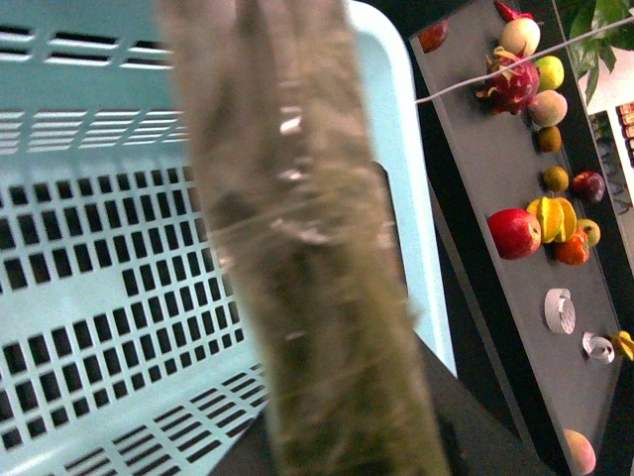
(1) Calculate the distance from the spot at pixel (447, 148) to the spot at pixel (146, 376). Report lengths in cm. No need to be exact.
Solution: In the real scene, the spot at pixel (447, 148) and the spot at pixel (146, 376) are separated by 49 cm, point to point.
(2) Which is farther from the spot the photo was taken from, the spot at pixel (68, 145) or the spot at pixel (580, 451)?
Solution: Of the spot at pixel (68, 145) and the spot at pixel (580, 451), the one sitting further away is the spot at pixel (580, 451).
(3) Give the pixel coordinates of the slotted basket.
Solution: (99, 298)
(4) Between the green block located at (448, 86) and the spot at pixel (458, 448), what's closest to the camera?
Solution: I don't see any green block in this image.
